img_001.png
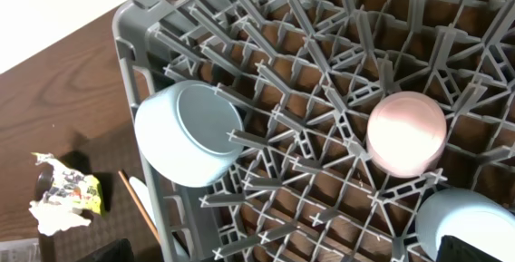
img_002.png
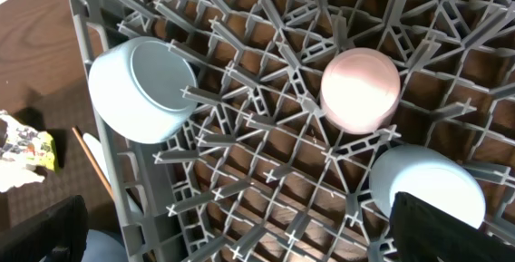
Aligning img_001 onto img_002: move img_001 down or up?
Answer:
Up.
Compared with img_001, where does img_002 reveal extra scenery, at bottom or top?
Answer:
Bottom.
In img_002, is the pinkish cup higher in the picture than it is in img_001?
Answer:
Yes.
